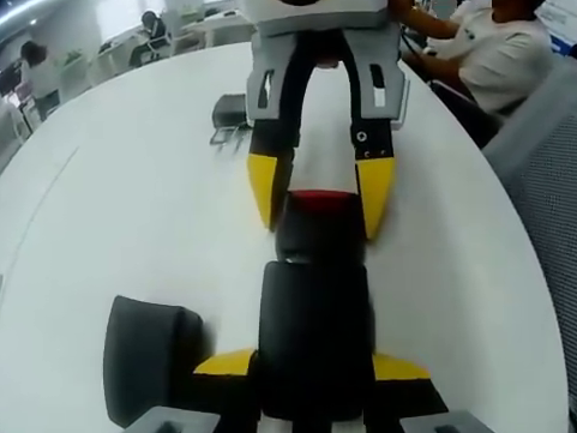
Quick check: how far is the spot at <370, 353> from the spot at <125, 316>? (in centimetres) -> Around 12.3 centimeters, point to point.
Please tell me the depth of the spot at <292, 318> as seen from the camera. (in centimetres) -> The spot at <292, 318> sits about 10.1 centimeters away.
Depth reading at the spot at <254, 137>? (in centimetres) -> Estimated at 16.0 centimeters.
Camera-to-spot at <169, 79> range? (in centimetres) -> That's 41.7 centimeters.
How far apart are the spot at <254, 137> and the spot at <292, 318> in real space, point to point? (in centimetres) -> That's roughly 11.4 centimeters.
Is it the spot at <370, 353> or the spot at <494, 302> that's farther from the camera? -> Probably the spot at <494, 302>.
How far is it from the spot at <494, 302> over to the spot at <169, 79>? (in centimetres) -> ~58.4 centimeters
